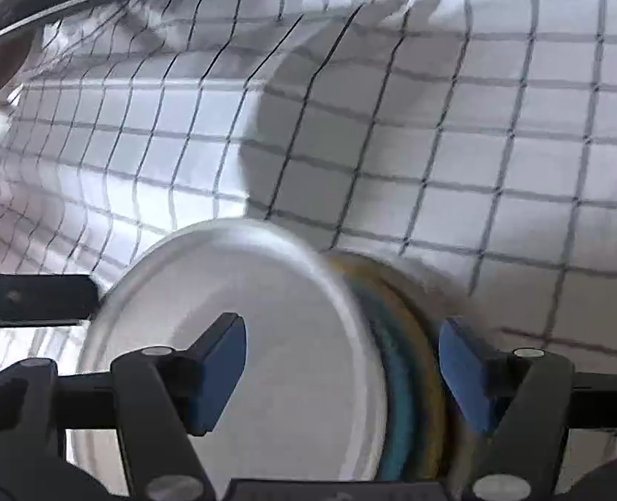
Depth to pixel (x=261, y=59), please. Use centimetres. A rough figure will do. Digits only. 39
I want to know how far pixel (x=199, y=281) is from the camera. Use centimetres. A rough figure will do. Digits only. 21
Order pixel (x=434, y=36) and pixel (x=528, y=112) by distance to the camera: which is closest? pixel (x=528, y=112)
Pixel (x=272, y=171) closer than 70 cm to the lens? Yes
Find the depth of pixel (x=292, y=212). Use centimetres. A rough figure will do. Digits only. 37
From where this photo was taken, how far away is pixel (x=347, y=179) in centimetres? A rough figure will do. Digits only. 36
